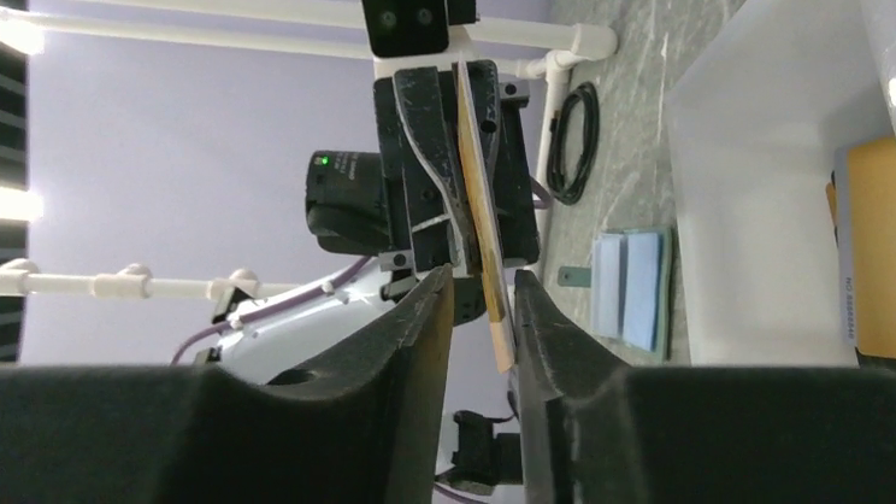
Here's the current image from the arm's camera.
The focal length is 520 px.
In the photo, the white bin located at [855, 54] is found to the right of the gripper.
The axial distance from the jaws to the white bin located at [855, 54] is 10.3 cm.
